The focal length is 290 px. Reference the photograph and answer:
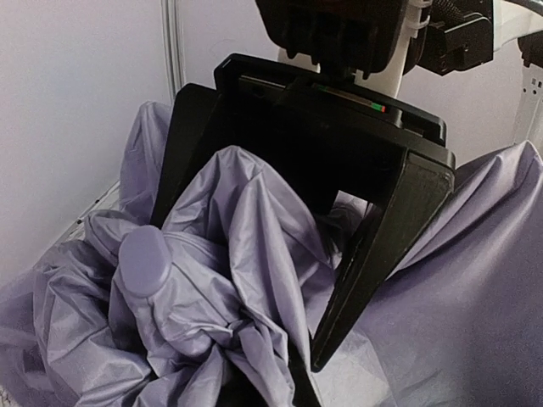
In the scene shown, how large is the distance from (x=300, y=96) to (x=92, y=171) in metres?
0.558

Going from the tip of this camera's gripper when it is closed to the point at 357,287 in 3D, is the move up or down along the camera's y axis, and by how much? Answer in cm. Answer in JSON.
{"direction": "up", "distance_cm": 2.9}

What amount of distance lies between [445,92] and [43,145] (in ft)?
2.627

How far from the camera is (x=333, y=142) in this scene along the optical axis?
0.104 metres

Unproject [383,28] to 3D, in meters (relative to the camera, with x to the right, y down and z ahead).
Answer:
(0.025, -0.043, 0.055)

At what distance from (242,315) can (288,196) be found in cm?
4.1

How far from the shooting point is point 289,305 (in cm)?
8.4

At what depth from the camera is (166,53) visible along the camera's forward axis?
2.025 ft

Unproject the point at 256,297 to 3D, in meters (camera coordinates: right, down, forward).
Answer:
(-0.006, 0.026, 0.083)

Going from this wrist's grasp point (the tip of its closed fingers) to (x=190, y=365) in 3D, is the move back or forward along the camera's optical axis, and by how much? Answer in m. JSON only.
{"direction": "back", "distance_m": 0.022}

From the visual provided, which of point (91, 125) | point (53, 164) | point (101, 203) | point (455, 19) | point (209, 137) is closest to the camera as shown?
point (209, 137)

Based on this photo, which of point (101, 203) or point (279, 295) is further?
point (101, 203)

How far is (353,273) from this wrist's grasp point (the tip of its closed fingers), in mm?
41

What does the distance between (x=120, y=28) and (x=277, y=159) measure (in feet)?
1.896

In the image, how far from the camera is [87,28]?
1.232 ft

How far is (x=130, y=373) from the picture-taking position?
0.066m

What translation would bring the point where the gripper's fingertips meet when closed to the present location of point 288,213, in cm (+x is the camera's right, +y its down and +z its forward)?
(0.3, -5.2, 0.1)

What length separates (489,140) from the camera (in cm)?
54.5

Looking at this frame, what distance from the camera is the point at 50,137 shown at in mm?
381

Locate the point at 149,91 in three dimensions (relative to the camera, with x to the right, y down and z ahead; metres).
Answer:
(-0.308, -0.287, 0.609)

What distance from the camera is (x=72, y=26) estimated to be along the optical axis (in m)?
0.344

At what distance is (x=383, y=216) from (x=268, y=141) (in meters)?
0.058

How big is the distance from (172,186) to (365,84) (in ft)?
0.312

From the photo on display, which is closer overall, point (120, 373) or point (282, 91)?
point (120, 373)

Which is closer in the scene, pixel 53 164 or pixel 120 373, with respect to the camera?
pixel 120 373

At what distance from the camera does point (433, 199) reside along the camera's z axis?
0.084 m

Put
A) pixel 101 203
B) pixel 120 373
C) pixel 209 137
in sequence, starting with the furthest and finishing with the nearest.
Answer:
pixel 101 203
pixel 209 137
pixel 120 373
